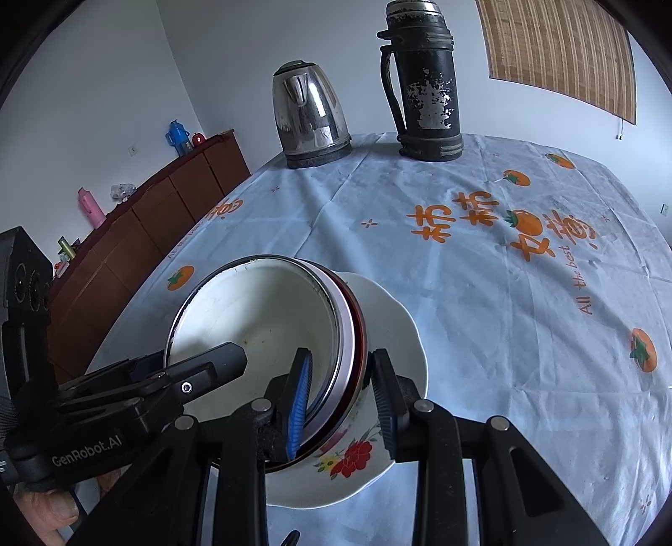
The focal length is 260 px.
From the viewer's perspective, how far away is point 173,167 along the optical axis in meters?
1.578

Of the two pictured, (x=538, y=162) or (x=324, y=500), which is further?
(x=538, y=162)

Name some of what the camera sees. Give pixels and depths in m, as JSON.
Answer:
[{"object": "floral bowl", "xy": [357, 458], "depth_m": 0.121}]

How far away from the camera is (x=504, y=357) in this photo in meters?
0.169

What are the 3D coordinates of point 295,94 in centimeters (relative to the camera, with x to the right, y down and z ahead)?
(-8.5, -38.7, 40.1)

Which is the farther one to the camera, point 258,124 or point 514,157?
point 258,124

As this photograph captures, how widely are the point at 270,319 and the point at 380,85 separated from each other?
177.2cm

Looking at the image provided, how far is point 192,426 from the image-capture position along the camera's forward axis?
0.064 m

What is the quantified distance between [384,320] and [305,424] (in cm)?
9.8

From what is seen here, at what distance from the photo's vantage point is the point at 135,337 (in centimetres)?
28.1

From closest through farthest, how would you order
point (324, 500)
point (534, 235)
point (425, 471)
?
point (425, 471) → point (324, 500) → point (534, 235)

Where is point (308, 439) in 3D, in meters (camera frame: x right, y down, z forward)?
(-0.012, 0.061, 0.092)

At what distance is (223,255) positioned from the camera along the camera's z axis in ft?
1.148

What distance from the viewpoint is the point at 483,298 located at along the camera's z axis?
0.209 m

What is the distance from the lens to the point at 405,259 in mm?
262

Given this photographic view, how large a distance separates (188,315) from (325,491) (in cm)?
12.9

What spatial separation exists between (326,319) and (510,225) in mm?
274

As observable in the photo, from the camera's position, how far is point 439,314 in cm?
21.0
